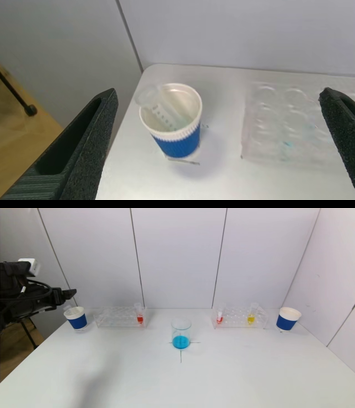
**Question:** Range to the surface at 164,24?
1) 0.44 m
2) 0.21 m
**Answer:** 1

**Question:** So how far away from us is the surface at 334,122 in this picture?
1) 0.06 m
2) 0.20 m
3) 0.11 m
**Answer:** 3

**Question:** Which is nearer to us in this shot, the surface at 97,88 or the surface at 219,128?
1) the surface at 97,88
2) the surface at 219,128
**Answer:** 2

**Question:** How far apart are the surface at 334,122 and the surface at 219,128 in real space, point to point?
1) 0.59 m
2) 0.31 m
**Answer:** 2

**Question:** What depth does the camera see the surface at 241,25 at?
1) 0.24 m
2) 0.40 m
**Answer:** 2

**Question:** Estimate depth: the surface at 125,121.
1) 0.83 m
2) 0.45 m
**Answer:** 2

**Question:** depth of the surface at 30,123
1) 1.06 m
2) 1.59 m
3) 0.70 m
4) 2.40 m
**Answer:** 2

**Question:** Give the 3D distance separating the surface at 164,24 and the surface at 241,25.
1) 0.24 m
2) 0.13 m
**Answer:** 2

